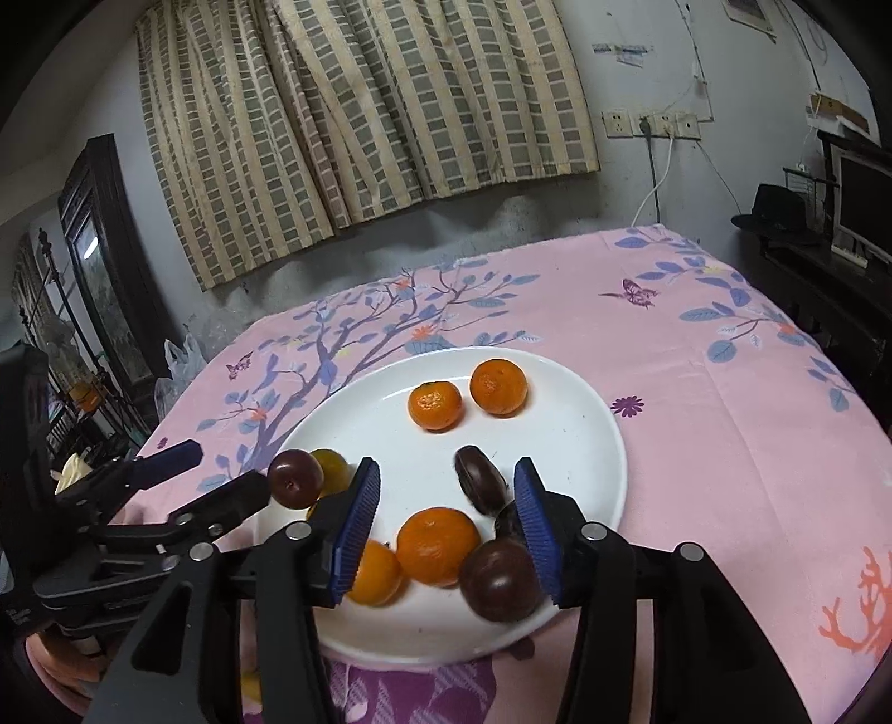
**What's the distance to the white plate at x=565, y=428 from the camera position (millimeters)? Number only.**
233

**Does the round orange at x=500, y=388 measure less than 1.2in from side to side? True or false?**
false

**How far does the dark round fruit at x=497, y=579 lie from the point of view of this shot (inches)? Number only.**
5.0

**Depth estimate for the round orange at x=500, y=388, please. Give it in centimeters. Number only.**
25.2

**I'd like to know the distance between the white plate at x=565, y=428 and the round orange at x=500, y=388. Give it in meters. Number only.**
0.056

